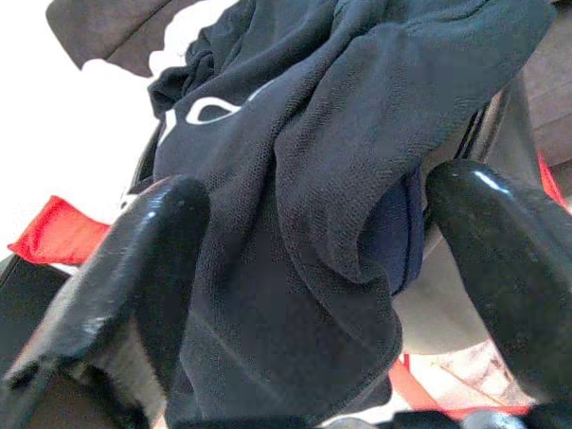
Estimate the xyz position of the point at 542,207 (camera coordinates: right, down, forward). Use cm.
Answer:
(4.6, -0.1, 6.8)

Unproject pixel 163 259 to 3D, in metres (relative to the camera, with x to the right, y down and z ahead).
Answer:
(-0.022, 0.008, 0.070)

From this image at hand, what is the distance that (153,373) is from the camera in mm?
66

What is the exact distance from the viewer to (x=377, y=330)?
9.9 centimetres

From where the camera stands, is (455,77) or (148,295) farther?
(455,77)

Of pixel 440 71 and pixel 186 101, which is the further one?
pixel 186 101

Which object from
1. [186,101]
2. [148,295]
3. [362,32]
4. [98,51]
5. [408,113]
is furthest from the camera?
[98,51]

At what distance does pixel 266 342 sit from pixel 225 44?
0.187 m

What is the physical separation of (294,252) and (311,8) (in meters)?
0.138

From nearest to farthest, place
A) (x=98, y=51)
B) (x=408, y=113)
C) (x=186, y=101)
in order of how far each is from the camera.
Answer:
(x=408, y=113) < (x=186, y=101) < (x=98, y=51)

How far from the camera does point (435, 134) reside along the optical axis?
88mm

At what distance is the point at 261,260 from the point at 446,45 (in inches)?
2.99

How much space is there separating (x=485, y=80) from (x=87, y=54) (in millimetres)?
960

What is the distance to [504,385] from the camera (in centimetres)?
57.6

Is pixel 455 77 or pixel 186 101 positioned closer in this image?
pixel 455 77

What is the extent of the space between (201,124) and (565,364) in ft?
0.466

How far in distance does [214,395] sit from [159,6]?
804 millimetres

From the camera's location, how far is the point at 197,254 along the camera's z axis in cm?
9.6

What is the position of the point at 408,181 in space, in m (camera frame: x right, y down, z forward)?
(0.031, -0.008, 0.098)

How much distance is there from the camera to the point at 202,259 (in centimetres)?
10.7

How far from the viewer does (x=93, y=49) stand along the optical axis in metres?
0.840

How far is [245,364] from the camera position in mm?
112

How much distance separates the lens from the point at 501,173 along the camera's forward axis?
80 millimetres
